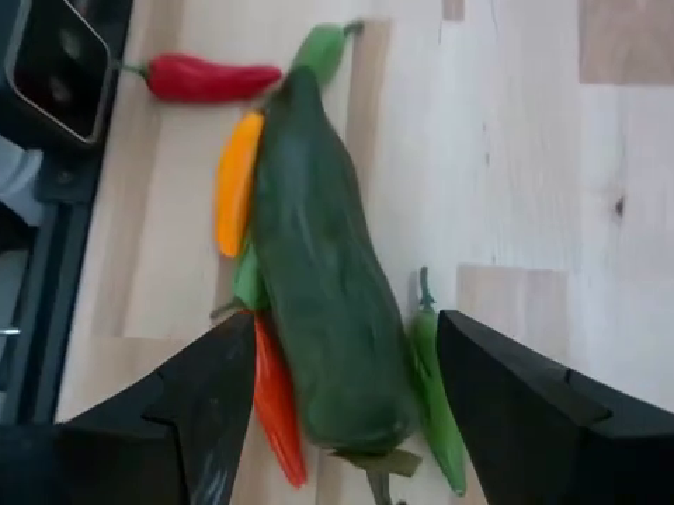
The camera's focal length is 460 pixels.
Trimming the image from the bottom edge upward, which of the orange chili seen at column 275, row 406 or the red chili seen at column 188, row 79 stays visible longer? the red chili
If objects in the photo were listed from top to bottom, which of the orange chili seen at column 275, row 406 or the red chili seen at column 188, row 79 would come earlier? the red chili
